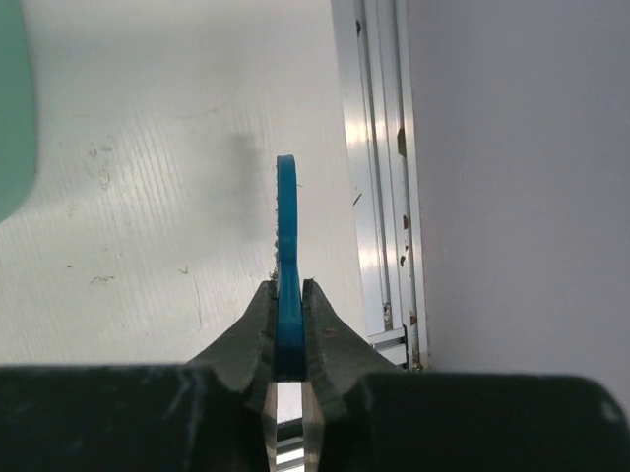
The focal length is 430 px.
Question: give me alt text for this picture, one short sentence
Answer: a dark gripper holds a thin blue object above a scuffed white surface next to a metal track.

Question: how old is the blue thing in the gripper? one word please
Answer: unknown

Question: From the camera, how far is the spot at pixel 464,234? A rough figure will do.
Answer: 36 centimetres

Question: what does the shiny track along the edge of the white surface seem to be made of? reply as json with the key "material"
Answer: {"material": "metal"}

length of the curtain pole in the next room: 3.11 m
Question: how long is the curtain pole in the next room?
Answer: 3.11 m

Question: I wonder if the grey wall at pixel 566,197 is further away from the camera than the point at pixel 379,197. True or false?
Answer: false

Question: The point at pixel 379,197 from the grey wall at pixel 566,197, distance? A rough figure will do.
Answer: 16 centimetres

